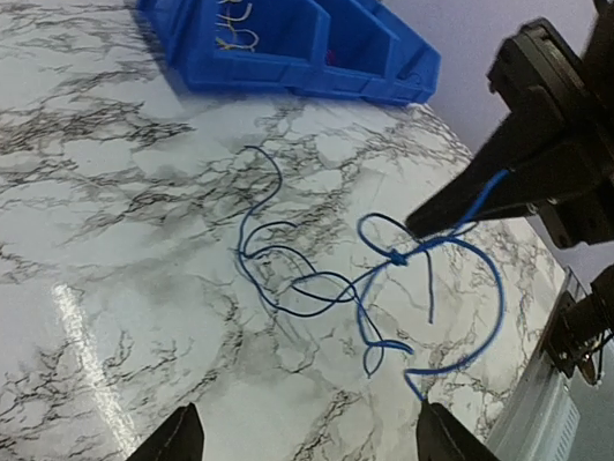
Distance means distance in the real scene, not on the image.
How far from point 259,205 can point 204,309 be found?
113 mm

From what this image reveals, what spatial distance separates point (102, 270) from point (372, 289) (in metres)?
0.22

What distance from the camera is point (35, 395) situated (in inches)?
6.26

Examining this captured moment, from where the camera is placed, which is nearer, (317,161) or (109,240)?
(109,240)

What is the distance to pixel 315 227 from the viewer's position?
0.35m

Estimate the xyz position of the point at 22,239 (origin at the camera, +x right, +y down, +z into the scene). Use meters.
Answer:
(-0.181, 0.007, 0.203)

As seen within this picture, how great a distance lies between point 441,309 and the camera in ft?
1.21

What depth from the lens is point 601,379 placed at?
478 mm

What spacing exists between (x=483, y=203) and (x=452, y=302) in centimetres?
27.1

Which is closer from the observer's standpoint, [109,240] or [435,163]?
[109,240]

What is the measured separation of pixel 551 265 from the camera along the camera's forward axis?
0.60 metres

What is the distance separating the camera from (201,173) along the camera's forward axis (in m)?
0.32

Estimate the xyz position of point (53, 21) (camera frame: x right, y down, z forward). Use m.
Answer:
(-0.290, -0.237, 0.336)

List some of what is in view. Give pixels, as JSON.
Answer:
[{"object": "small knot", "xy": [395, 253]}]

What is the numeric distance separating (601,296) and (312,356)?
43.1 cm

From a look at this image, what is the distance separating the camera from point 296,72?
1.348 ft

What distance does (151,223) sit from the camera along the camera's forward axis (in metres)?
0.26
